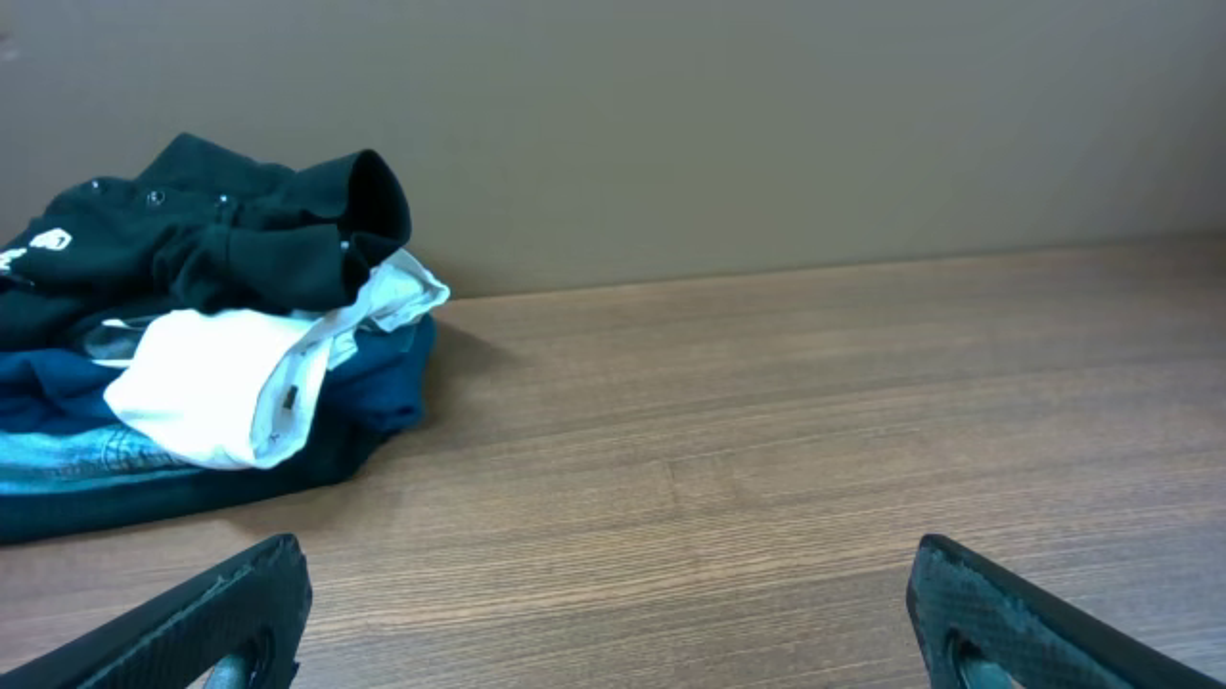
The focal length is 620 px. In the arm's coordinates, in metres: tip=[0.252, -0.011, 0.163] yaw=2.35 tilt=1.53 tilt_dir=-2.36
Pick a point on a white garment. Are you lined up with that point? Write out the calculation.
White garment: pixel (215, 391)
Where the gripper would land if it went straight down: below the image
Gap right in the image ≈ -0.205 m
Gap up in the image ≈ 0.197 m
Image right, in the arm's axes = (cos(yaw), sin(yaw)) = (cos(2.35), sin(2.35)) = (-0.703, 0.711)
Image up, in the arm's axes = (-sin(yaw), cos(yaw)) = (-0.711, -0.703)
Move = gap right * image right + gap up * image up = -0.205 * (-0.703, 0.711) + 0.197 * (-0.711, -0.703) = (0.004, -0.284) m
Target = tip + move = (0.252, -0.011) + (0.004, -0.284) = (0.256, -0.295) m
Length of the move = sqrt(0.004^2 + (-0.284)^2) = 0.284 m
Lined up (within 0.02 m)? 0.284 >= 0.02, so no
